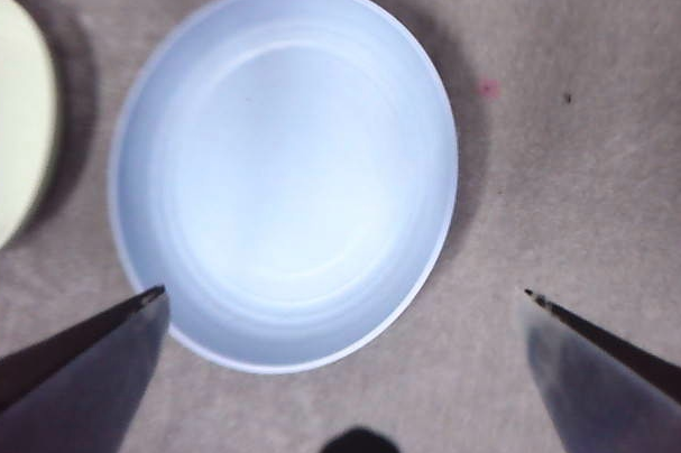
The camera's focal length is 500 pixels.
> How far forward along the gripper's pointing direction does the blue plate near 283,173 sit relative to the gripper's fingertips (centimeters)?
Looks like 15.5 centimeters.
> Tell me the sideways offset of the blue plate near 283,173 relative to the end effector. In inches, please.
My estimate is 1.5 inches left.
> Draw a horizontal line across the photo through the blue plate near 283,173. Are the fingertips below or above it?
In the photo, the fingertips are below the blue plate near 283,173.
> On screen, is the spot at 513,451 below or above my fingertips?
The spot at 513,451 appears below the fingertips in the camera image.
